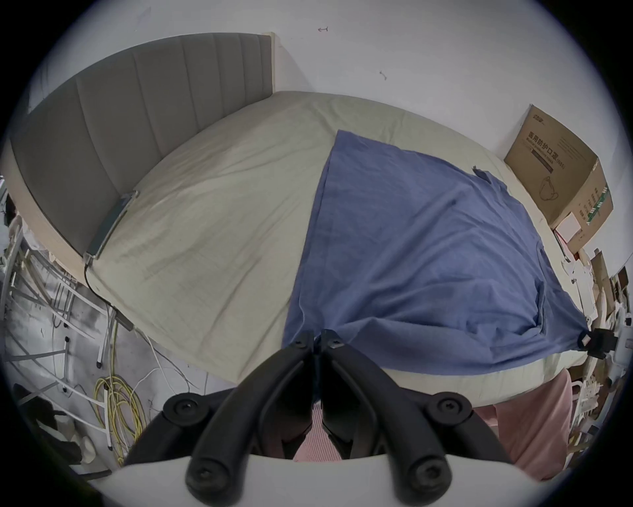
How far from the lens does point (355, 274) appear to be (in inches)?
7.81

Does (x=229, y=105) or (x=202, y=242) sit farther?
(x=229, y=105)

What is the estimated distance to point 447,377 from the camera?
14.2 cm

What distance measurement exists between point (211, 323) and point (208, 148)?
404mm

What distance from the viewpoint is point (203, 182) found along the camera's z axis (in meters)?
0.277

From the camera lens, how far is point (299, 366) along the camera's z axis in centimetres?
7.4

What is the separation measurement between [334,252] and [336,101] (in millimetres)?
788

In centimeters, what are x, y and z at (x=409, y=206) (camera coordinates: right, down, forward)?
(15.1, -7.8, 27.5)

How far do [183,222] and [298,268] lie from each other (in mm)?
188

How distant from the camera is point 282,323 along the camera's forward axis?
0.167m

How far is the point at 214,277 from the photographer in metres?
0.186

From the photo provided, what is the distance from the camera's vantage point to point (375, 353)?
0.156 m

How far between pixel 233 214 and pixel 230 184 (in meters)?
0.075

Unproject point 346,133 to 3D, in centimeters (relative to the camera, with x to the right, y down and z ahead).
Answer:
(7.4, -30.1, 40.3)

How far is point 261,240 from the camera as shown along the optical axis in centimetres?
21.7

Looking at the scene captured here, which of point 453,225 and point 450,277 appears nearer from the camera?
point 450,277

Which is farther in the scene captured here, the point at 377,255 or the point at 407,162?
the point at 407,162

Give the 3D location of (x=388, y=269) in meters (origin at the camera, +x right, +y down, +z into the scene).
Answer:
(0.081, 0.017, 0.203)

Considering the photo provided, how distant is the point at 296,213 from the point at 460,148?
0.758m

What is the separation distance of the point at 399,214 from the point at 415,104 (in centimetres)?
96.3

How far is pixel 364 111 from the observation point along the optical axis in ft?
1.884

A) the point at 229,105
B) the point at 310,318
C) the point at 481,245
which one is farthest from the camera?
the point at 229,105

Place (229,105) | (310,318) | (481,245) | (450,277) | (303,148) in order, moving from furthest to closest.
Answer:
(229,105) → (303,148) → (481,245) → (450,277) → (310,318)
